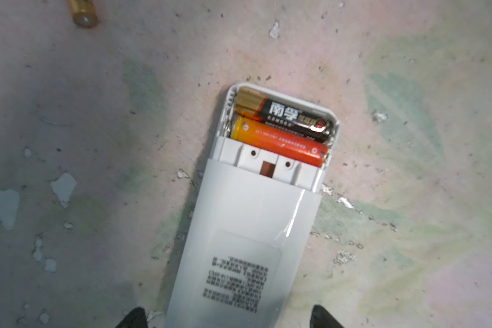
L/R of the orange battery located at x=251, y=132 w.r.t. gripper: Right.
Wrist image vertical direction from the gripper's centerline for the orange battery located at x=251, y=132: Up.
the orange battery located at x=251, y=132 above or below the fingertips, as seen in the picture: Above.
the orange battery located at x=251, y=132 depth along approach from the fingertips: 31 mm.
